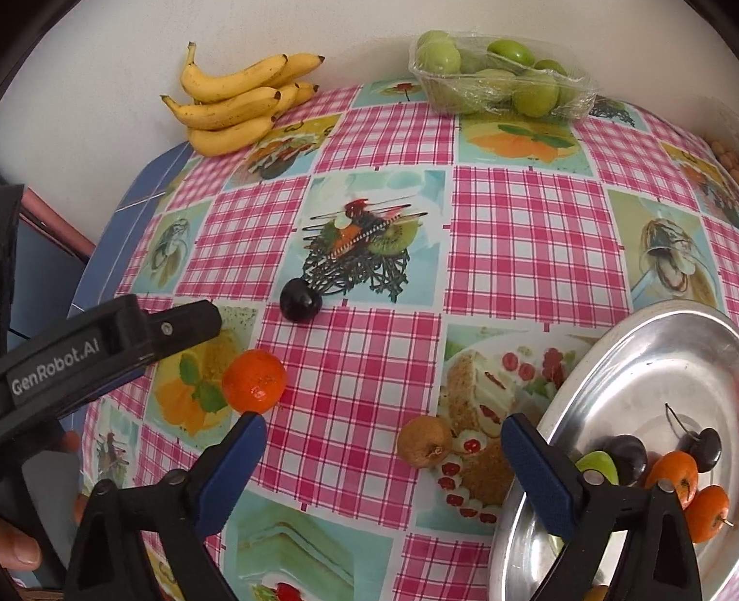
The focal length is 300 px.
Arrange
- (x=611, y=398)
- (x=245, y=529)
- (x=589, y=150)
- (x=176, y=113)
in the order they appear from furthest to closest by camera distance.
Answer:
1. (x=176, y=113)
2. (x=589, y=150)
3. (x=245, y=529)
4. (x=611, y=398)

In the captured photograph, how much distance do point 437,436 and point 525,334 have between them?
76 mm

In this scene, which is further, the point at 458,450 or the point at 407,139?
the point at 407,139

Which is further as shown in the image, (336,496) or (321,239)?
(321,239)

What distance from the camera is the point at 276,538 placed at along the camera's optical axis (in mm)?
134

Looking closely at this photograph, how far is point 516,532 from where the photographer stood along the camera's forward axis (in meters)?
0.085

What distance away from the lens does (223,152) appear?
0.333 meters

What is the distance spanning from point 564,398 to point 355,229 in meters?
0.172

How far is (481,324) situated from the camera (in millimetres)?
158

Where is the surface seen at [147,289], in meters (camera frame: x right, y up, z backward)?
(-0.254, 0.019, -0.273)

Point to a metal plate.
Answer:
(667, 355)

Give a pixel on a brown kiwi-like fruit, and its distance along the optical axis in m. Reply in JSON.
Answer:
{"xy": [424, 441], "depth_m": 0.122}

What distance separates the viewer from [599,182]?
0.563ft

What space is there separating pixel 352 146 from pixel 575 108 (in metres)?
0.221

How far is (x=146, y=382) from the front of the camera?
0.219 meters

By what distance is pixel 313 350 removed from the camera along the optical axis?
182 mm

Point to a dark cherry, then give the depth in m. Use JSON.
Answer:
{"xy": [301, 300], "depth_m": 0.178}

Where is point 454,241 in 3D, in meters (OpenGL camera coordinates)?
(0.055, 0.039, -0.186)

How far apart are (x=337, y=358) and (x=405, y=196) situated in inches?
5.01

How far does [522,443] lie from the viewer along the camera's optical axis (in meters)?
0.085
